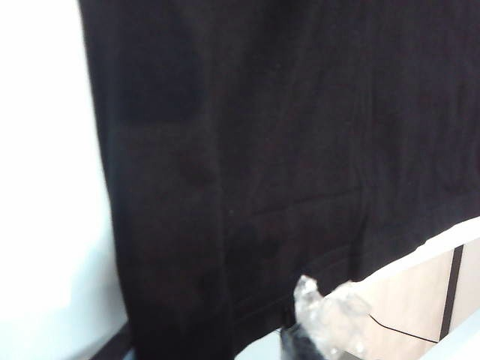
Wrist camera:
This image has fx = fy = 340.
[request] Tell me how the hand must move, in its own frame, to be at the shirt located at (44, 187).
a. 37 millimeters to the right, 39 millimeters down and 3 millimeters forward
b. 37 millimeters to the right, 39 millimeters up and 3 millimeters forward
c. 37 millimeters to the left, 39 millimeters down and 3 millimeters forward
d. 37 millimeters to the left, 39 millimeters up and 3 millimeters forward
[reply] d
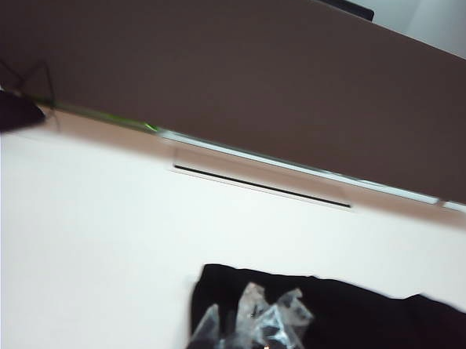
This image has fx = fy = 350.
[request] Tell me how the hand must move, in its own frame, to be at the T-shirt located at (376, 330).
a. 145 millimeters to the left, 272 millimeters up and 216 millimeters forward
b. 145 millimeters to the right, 272 millimeters up and 216 millimeters forward
c. 145 millimeters to the right, 272 millimeters down and 216 millimeters forward
d. 145 millimeters to the left, 272 millimeters down and 216 millimeters forward
[reply] c
